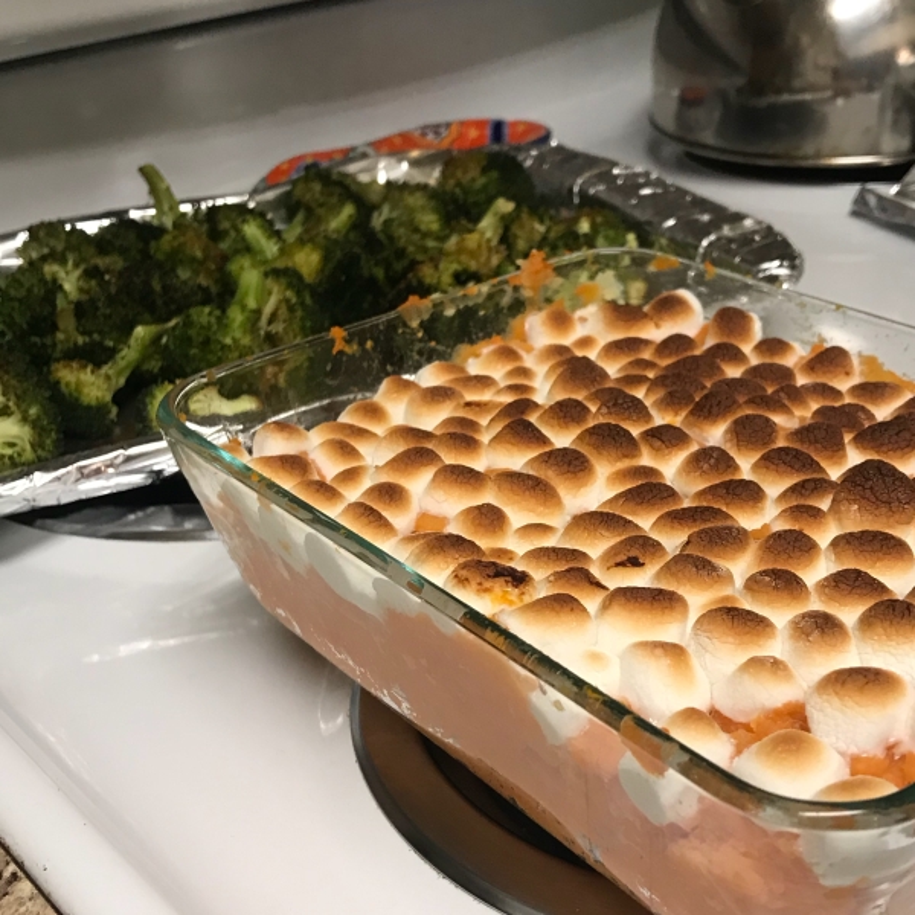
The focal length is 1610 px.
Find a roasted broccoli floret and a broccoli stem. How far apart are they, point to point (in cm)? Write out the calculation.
Roasted broccoli floret: pixel (98, 385), depth ≈ 80.8 cm
Broccoli stem: pixel (160, 197), depth ≈ 95.5 cm
Difference across the image ≈ 11.8 cm
Depth difference = 95.5 - 80.8 = 14.7 cm
Straight-line distance = √(difference across the image² + depth difference²) = √(11.8² + 14.7²) = 18.9 cm
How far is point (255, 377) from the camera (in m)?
0.709
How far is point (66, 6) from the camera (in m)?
0.860
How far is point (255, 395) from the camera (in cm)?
70.8
